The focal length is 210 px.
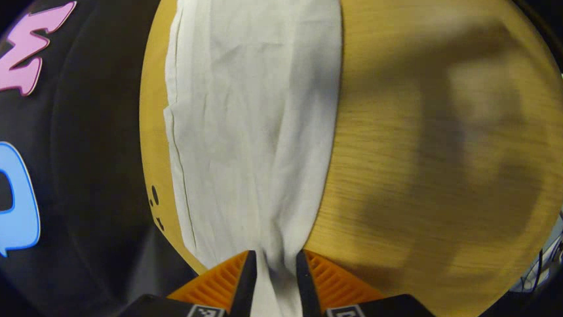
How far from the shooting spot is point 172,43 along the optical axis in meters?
0.285

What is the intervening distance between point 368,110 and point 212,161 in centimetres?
16.9

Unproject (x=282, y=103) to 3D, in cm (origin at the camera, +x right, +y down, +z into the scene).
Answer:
(0.1, -4.2, 13.6)

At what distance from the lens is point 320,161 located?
0.124 meters

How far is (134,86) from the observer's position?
489 mm

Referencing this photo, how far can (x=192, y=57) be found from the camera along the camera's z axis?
0.228 metres

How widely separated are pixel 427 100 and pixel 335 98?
0.051 meters

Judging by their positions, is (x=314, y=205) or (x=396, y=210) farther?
(x=314, y=205)

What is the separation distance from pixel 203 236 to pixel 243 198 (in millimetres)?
146

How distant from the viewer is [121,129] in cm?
47.7

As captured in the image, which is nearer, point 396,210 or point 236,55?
point 396,210

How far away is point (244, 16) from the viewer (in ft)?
0.494

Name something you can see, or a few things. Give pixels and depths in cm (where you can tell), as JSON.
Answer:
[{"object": "wooden table", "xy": [423, 131], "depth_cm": 8.3}, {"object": "black booth wall", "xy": [88, 118]}]

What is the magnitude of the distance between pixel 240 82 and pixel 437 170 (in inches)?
6.23

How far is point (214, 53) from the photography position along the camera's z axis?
0.187m

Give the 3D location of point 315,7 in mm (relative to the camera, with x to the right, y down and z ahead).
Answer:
(23, -111, 102)

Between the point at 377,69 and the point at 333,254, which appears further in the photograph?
the point at 333,254

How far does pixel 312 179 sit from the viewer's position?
5.06 inches
